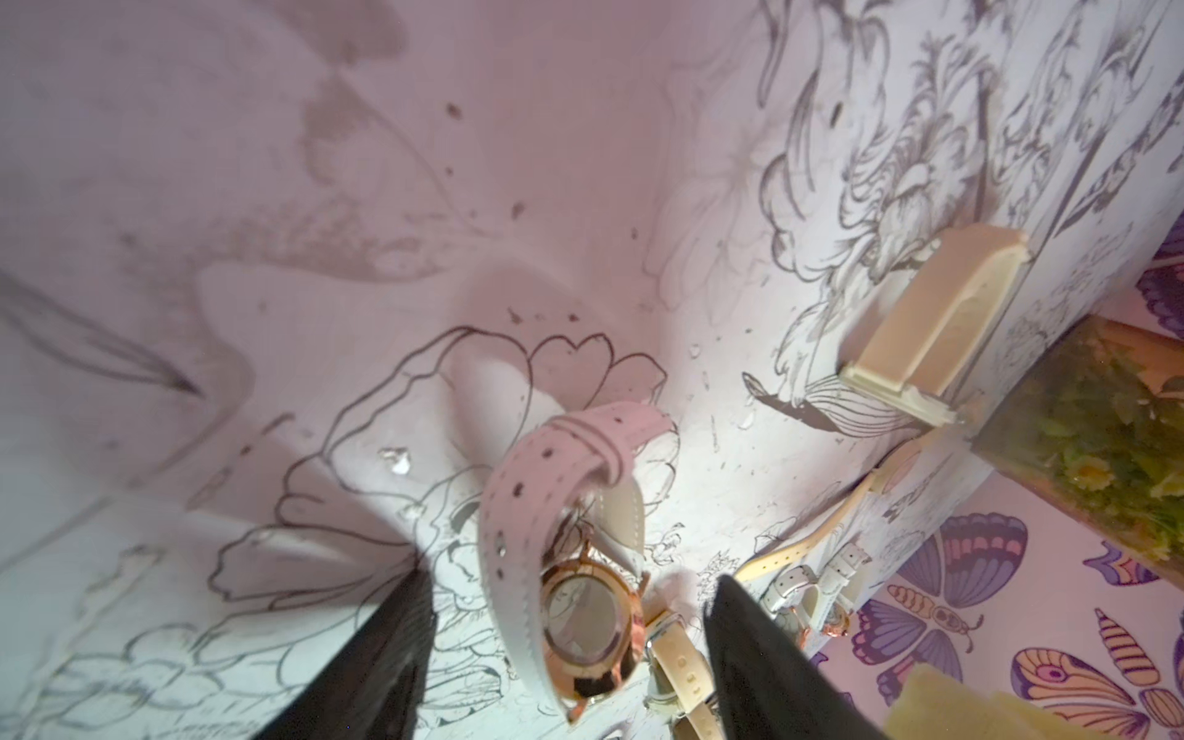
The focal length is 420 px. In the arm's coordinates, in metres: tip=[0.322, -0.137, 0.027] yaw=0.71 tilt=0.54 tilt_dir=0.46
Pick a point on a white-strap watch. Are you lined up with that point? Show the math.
White-strap watch: pixel (590, 616)
Where the gripper would land: (537, 533)
Gap right in the picture ~ 0.005 m
Gap up in the picture ~ -0.015 m
Picture right, in the arm's axes = (cos(yaw), sin(yaw)) = (cos(0.71), sin(0.71)) = (0.758, 0.652)
Picture up, in the arm's axes = (-sin(yaw), cos(yaw)) = (-0.652, 0.758)
Move = gap right * picture right + gap up * picture up = 0.005 * (0.758, 0.652) + (-0.015) * (-0.652, 0.758) = (0.014, -0.008) m
Target = tip + move = (0.322, -0.137) + (0.014, -0.008) = (0.336, -0.145) m
Length of the move = sqrt(0.014**2 + (-0.008)**2) = 0.016 m
Lined up (within 0.02 m)? 0.016 < 0.02, so yes
